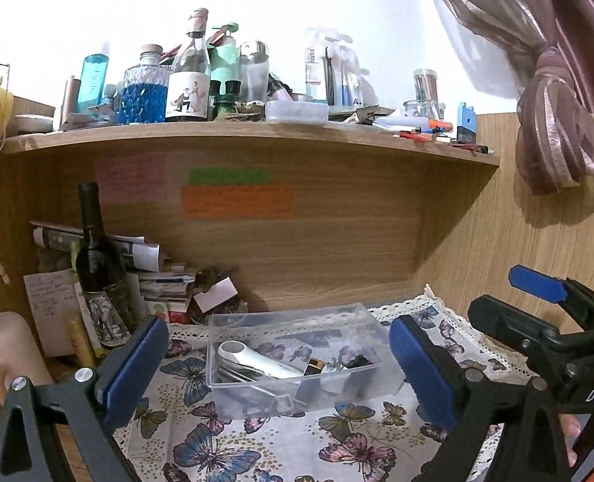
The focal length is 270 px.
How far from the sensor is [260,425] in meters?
0.278

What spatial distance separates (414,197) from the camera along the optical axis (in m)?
0.588

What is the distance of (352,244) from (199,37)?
0.483 m

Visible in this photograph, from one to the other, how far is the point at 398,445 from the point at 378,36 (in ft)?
2.507

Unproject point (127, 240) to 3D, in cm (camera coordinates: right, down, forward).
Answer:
(-24.0, 0.0, 33.1)

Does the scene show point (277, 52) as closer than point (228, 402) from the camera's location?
No

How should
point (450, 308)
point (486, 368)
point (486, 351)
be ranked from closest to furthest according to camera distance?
point (486, 368)
point (486, 351)
point (450, 308)

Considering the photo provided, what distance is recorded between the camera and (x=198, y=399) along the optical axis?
0.997 feet

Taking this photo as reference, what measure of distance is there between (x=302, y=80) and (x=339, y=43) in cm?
11.0

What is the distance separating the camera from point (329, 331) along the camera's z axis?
19.54 inches

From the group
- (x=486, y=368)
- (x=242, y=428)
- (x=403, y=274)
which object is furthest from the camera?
(x=403, y=274)

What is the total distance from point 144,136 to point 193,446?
0.348 metres

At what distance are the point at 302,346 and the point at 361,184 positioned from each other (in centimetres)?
34.0

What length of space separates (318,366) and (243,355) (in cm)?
10.9

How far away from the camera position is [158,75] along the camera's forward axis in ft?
0.802

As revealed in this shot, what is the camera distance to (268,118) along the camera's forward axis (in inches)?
9.72

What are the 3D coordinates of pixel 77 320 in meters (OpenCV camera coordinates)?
(-0.324, 0.120, 0.292)

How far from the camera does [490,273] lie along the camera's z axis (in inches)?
15.91

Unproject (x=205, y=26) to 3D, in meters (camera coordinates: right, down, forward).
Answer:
(-0.111, -0.274, 0.248)

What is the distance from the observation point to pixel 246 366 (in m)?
0.359

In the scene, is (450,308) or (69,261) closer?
(69,261)

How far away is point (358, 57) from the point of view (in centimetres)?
48.4

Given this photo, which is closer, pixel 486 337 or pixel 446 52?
pixel 486 337
